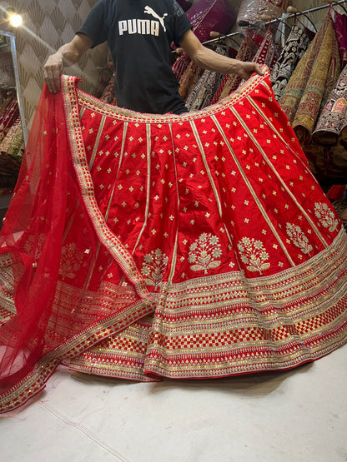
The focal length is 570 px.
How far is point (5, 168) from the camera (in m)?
4.649
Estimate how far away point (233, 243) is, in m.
2.371
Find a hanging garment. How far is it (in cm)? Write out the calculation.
Position in the image: (312, 81)
Edges: (295, 132), (329, 12)
Size in pixels = sqrt((329 - 295)**2 + (132 - 12)**2) = 125 px
Actual size ~ 75.0 cm
Distance from the camera = focal length * actual size / size in pixels = 570 * 75.0 / 125 = 342.0 cm
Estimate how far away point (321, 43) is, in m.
3.494
